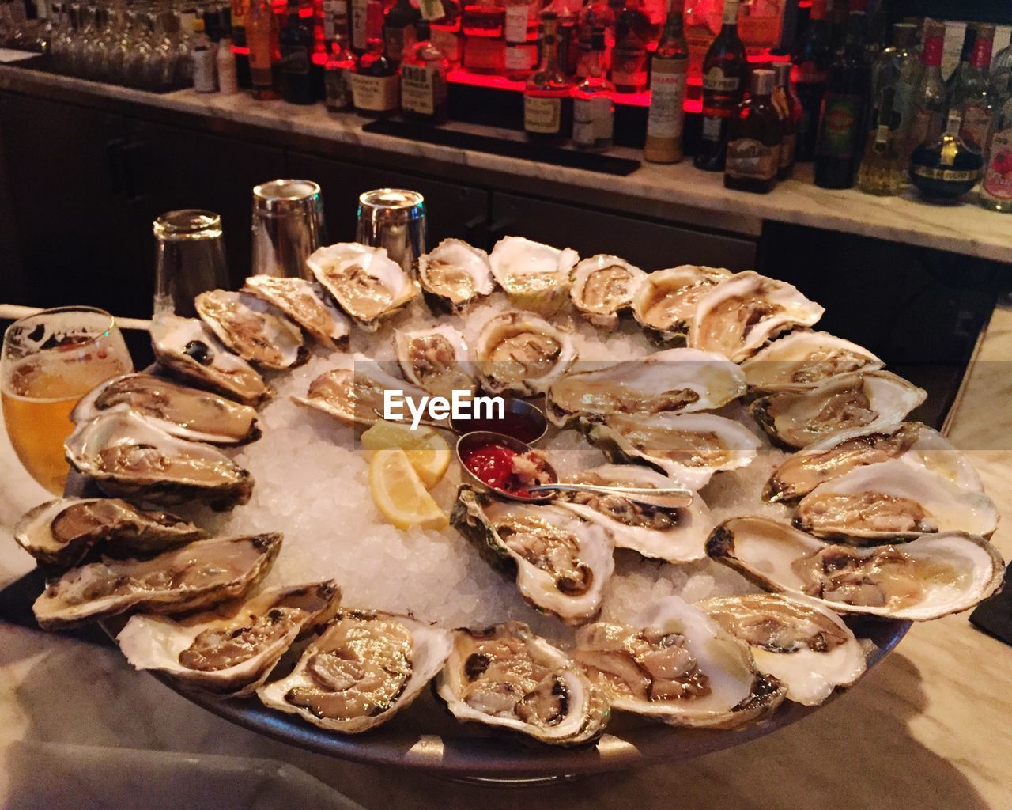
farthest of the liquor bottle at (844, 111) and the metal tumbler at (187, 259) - The liquor bottle
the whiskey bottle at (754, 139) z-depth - 2.4 m
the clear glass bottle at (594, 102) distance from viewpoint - 2.6 m
